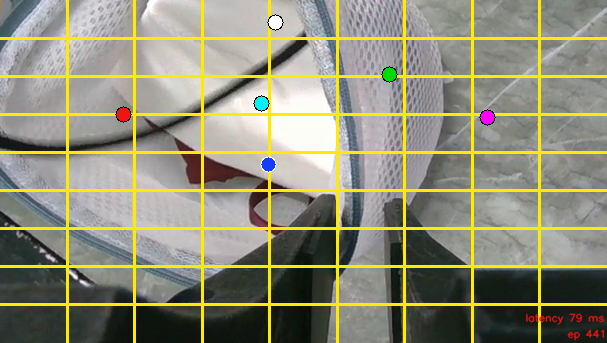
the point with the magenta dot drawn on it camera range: 0.248 m
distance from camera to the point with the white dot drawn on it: 0.210 m
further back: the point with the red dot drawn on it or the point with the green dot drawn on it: The point with the red dot drawn on it
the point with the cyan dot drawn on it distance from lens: 0.222 m
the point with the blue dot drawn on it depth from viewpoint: 0.230 m
